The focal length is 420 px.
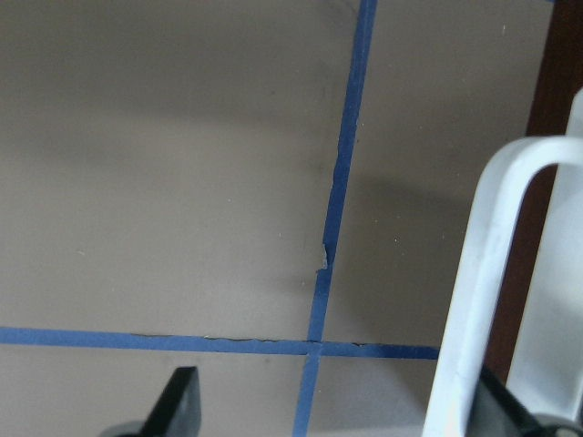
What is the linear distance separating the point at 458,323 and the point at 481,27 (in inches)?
7.90

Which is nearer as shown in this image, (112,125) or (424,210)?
(112,125)

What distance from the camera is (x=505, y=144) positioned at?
0.28 m

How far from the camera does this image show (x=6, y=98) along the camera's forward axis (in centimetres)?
21.5

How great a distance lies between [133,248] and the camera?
0.24m

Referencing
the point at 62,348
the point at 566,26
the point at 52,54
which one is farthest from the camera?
the point at 566,26

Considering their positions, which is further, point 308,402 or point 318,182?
point 308,402

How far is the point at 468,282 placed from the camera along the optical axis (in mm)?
141

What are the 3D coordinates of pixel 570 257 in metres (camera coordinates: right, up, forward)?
(0.103, -0.016, 0.158)

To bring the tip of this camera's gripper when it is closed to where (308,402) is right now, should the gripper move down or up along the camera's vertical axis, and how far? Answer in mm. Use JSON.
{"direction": "down", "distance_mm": 67}

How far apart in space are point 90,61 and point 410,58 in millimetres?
180

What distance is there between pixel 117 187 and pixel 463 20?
0.742 feet

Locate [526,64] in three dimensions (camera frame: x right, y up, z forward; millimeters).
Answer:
(147, 97, 269)

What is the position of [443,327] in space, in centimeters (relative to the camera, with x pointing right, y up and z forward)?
(10.3, -7.8, 29.6)

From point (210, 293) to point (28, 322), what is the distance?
0.338ft

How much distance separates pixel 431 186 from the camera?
273 millimetres

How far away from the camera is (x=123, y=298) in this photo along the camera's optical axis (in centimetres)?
24.7

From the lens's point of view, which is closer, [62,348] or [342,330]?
[62,348]

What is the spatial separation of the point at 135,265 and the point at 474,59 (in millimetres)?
240

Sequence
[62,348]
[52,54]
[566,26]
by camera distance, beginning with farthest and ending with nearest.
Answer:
[566,26], [62,348], [52,54]

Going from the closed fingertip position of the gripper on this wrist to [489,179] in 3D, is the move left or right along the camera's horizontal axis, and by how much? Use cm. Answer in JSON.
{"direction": "right", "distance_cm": 5.5}

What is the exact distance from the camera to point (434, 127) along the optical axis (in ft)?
0.87

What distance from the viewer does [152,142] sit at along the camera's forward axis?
23.3 cm

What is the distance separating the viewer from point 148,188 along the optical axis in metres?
0.24

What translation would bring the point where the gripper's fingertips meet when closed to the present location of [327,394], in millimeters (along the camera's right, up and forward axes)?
(10, -62, 128)

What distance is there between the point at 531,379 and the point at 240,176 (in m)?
0.17

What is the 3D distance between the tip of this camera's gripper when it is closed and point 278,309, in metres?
0.11
